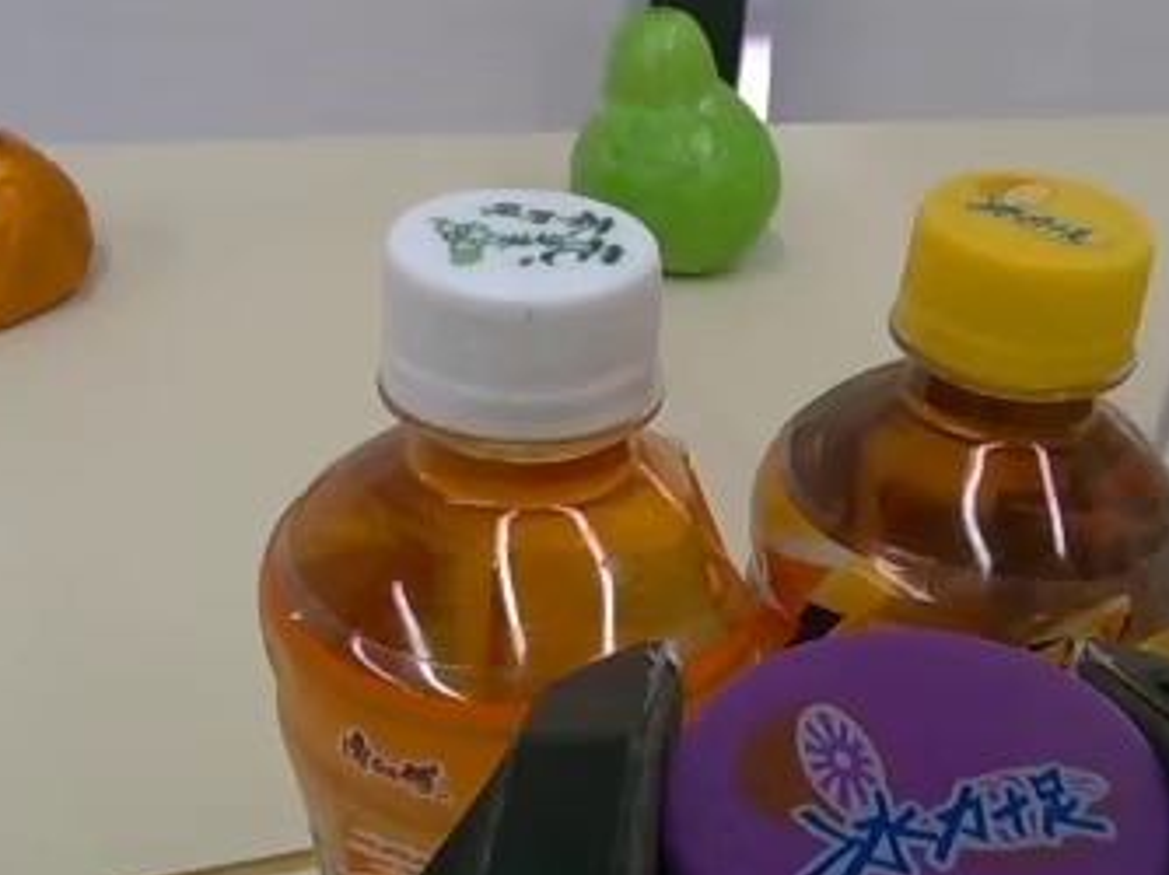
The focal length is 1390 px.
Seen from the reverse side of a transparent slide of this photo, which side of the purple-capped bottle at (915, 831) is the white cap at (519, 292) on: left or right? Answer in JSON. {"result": "right"}
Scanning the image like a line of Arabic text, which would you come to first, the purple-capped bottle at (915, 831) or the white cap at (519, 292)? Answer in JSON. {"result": "the purple-capped bottle"}
